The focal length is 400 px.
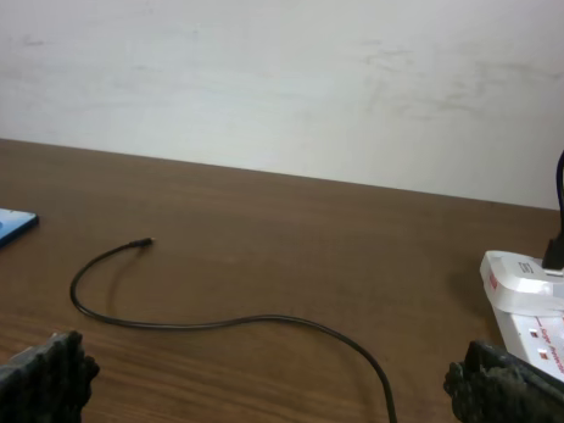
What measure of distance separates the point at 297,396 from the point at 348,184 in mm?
394

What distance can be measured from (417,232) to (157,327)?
1.090 feet

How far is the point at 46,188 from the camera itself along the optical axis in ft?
1.817

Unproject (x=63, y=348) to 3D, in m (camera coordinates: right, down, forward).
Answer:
(-0.047, 0.029, 0.084)

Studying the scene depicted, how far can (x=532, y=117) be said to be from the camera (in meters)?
0.535

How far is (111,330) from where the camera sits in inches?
12.92

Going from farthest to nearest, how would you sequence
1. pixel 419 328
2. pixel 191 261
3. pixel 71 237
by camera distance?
pixel 71 237, pixel 191 261, pixel 419 328

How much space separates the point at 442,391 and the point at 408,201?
0.331 metres

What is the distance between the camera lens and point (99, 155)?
2.222 feet

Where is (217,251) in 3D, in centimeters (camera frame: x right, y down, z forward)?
(-7.2, 4.5, 43.9)

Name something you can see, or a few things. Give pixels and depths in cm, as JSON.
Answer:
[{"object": "black plug", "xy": [557, 252], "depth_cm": 33.3}]

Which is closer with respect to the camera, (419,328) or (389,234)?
(419,328)

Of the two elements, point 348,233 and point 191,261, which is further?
point 348,233

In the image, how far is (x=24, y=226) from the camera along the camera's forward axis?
454 millimetres

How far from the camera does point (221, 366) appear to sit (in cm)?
30.3

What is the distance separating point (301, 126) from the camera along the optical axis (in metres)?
0.604

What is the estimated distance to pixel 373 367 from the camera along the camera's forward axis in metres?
0.311

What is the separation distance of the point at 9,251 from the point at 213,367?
27.8 centimetres
